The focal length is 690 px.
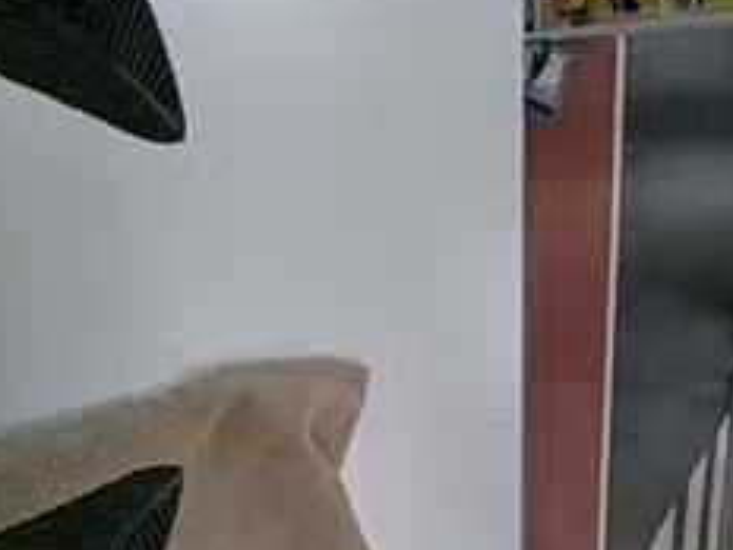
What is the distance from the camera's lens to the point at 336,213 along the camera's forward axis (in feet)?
1.405

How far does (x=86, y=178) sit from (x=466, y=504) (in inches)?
16.96

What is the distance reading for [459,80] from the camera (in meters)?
0.513

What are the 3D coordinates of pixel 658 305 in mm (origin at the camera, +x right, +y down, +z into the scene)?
(1720, 174, 3843)

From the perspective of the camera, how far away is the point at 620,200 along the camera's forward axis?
10.304ft

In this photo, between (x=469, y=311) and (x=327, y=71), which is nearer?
(x=327, y=71)

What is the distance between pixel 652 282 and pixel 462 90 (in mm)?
3521

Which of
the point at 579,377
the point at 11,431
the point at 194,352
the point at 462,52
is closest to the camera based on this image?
the point at 11,431

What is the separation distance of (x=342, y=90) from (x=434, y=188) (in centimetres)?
11.5

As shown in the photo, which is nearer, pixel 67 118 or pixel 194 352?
pixel 67 118

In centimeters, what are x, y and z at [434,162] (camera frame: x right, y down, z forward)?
(5.1, -8.1, 49.9)

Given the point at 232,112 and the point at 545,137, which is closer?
the point at 232,112

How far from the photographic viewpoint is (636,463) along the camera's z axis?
3.814 meters

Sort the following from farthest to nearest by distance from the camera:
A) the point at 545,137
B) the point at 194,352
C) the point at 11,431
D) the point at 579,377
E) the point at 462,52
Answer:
the point at 579,377 > the point at 545,137 > the point at 462,52 > the point at 194,352 > the point at 11,431

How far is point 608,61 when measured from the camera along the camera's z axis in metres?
2.840

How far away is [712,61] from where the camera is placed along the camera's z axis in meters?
4.159

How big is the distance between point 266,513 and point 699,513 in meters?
6.087

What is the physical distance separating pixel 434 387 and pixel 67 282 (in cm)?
30.1

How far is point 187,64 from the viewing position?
33.9cm

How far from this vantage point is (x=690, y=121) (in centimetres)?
393.2

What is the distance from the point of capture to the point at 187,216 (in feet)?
1.143

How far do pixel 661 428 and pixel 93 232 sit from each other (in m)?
4.492

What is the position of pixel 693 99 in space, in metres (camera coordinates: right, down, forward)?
(1.954, -1.052, 3.914)
